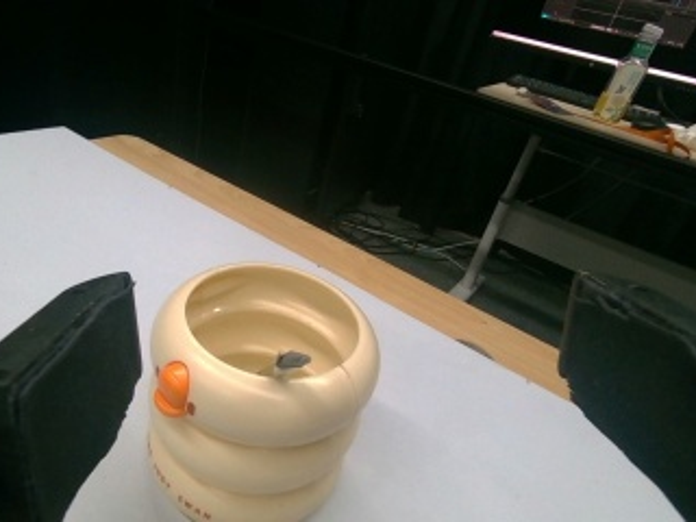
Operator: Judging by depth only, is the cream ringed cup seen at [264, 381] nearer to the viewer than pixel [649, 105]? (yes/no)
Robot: yes
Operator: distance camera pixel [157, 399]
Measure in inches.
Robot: 7.0 in from the camera.
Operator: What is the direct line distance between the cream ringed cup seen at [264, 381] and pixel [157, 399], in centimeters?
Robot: Roughly 4.3 cm in a straight line.
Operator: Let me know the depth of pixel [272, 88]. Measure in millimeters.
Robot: 1487 mm.
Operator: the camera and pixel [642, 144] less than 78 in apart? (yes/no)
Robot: yes
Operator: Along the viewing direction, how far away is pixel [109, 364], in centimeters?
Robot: Somewhere near 7.7 cm.
